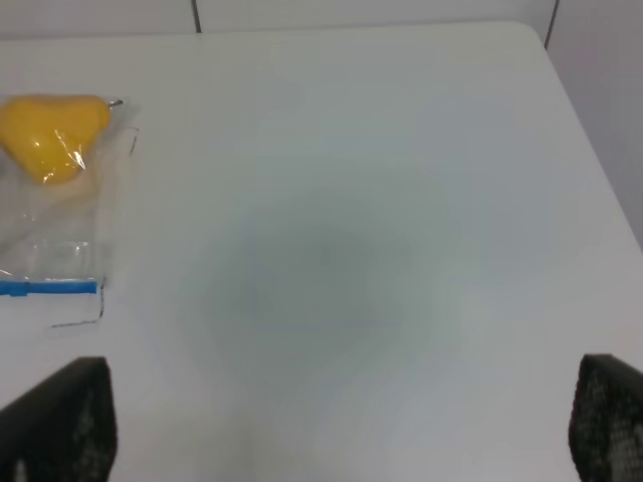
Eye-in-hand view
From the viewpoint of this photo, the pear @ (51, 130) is 51.1 centimeters away.
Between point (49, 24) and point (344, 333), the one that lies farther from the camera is point (49, 24).
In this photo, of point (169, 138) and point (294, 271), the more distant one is point (169, 138).
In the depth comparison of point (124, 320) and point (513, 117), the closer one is point (124, 320).
